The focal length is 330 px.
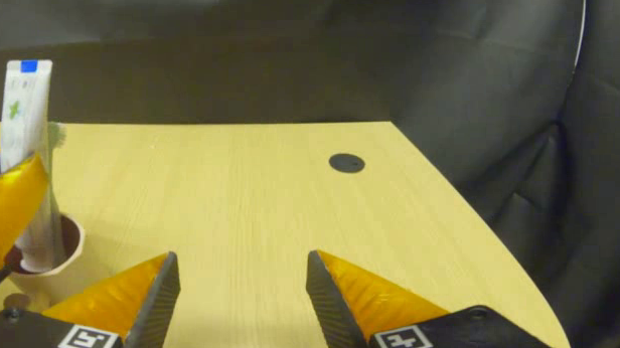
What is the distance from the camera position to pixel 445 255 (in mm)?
332

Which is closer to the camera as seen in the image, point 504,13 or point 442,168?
point 504,13

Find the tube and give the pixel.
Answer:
[25, 139]

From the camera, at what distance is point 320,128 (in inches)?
22.87

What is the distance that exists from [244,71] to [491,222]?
0.77 metres

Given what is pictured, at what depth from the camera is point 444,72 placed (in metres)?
0.54

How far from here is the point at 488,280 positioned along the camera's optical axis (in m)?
0.30

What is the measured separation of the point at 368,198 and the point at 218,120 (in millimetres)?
313

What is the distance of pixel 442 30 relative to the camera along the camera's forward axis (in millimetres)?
487

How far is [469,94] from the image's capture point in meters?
0.57

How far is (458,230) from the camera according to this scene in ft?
1.21

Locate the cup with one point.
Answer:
(73,248)

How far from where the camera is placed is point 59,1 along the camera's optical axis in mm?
337

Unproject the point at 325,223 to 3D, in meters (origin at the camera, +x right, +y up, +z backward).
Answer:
(0.019, -0.065, -0.369)

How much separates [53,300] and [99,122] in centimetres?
46.5

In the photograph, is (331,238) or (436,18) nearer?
(331,238)

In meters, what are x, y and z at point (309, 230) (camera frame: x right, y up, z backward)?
(0.001, -0.072, -0.357)

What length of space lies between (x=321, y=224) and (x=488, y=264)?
0.21 metres

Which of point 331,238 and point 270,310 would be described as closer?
point 270,310
